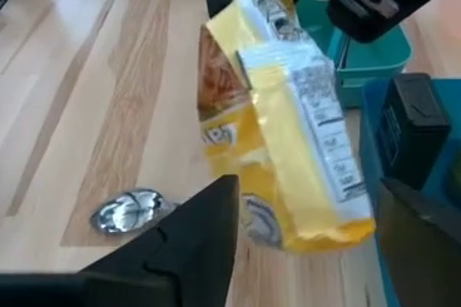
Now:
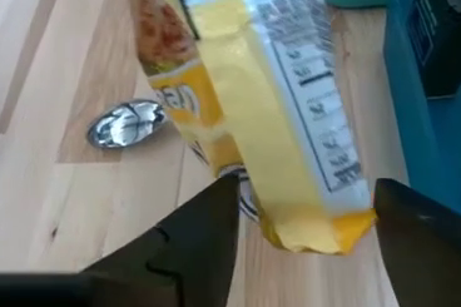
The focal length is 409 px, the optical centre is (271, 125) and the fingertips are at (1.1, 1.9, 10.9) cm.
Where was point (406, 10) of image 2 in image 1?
[375, 116]
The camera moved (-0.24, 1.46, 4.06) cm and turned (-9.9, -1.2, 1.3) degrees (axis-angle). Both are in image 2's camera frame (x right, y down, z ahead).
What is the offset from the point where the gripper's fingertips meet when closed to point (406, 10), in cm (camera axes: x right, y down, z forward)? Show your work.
Same point in image 1: (375, 116)
Lens distortion: small
Corrected for the turn = (375, 116) rotated by (9.9, 1.2, -1.3) degrees = (385, 42)
Shift in y = 42 - 10 = 32 px
Pixels from centre = 42 - 125 = -83 px
Depth = (focal length · move down - pixels from centre · move ahead) / shift = (409 · 1.46 - (-83) · 4.06) / 32 = (597.14 - (-336.98)) / 32 = 934.12 / 32 = 29.2 cm
Right of the camera = (x - centre x) · depth / focal length = (406 - 271) · 29.2 / 409 = 9.6 cm
Down from the camera = (y - centre y) · depth / focal length = (10 - 125) · 29.2 / 409 = -8.2 cm
From the fingertips = (right, down, depth) - fingertips = (9.6, -8.2, 29.2) - (1.1, 1.9, 10.9) = (8.5, -10.1, 18.3) cm
Is that point where the fingertips would close? no
